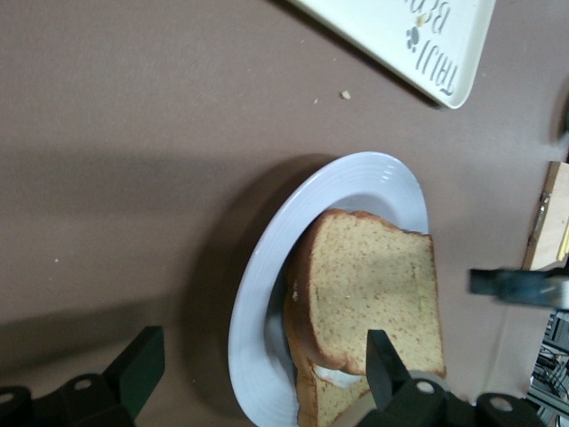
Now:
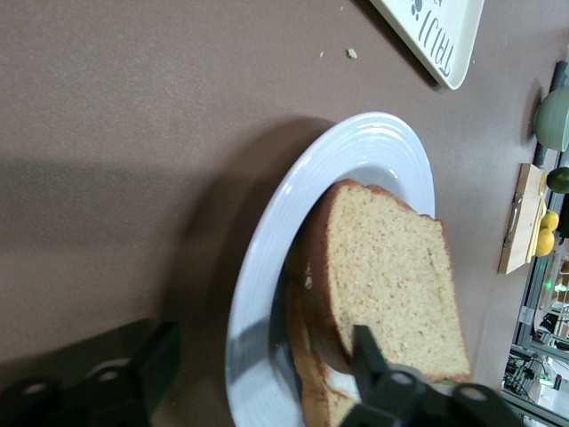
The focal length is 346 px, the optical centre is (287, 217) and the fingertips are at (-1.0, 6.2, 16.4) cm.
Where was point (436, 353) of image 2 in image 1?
[409, 353]
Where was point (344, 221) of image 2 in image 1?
[327, 245]
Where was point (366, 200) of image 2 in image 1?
[350, 225]
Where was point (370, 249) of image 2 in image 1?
[350, 267]
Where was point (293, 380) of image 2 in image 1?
[291, 367]
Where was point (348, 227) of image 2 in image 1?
[330, 250]
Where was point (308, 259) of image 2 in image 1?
[296, 276]
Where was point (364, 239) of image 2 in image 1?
[346, 259]
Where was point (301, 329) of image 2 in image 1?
[295, 329]
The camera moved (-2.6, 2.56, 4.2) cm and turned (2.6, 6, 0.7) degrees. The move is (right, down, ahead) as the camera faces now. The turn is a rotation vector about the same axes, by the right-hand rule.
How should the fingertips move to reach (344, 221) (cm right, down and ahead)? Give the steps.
Same point in image 1: (327, 245)
Lens distortion: small
Without the rotation = (327, 245) rotated by (-2.6, -6, -0.7) degrees = (291, 260)
Disparity in x = 291 − 344 = -53 px
Pixels from centre = 291 − 287 = 4 px
Depth = (focal length × move right − pixels from centre × move ahead) ÷ disparity = (346 × (-2.6) − 4 × 4.2) ÷ (-53) = (-899.6 − 16.8) ÷ (-53) = -916.4 ÷ (-53) = 17.3 cm
Right of the camera = (x − centre x) × depth ÷ focal length = (344 − 287) × 17.3 ÷ 346 = 2.9 cm
Down from the camera = (y − centre y) × depth ÷ focal length = (221 − 217) × 17.3 ÷ 346 = 0.2 cm
From the fingertips = (right, down, depth) − fingertips = (2.9, 0.2, 17.3) − (-1.0, 6.2, 16.4) = (3.9, -6.0, 0.9) cm
Between the fingers? no
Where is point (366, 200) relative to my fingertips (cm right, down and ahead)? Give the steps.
Same point in image 1: (350, 225)
Lens distortion: small
Without the rotation = (350, 225) rotated by (-2.6, -6, -0.7) degrees = (313, 240)
Disparity in x = 313 − 366 = -53 px
Pixels from centre = 313 − 287 = 26 px
Depth = (focal length × move right − pixels from centre × move ahead) ÷ disparity = (346 × (-2.6) − 26 × 4.2) ÷ (-53) = (-899.6 − 109.2) ÷ (-53) = -1008.8 ÷ (-53) = 19.0 cm
Right of the camera = (x − centre x) × depth ÷ focal length = (366 − 287) × 19.0 ÷ 346 = 4.3 cm
Down from the camera = (y − centre y) × depth ÷ focal length = (200 − 217) × 19.0 ÷ 346 = -0.9 cm
From the fingertips = (right, down, depth) − fingertips = (4.3, -0.9, 19.0) − (-1.0, 6.2, 16.4) = (5.3, -7.1, 2.6) cm
Between the fingers? no
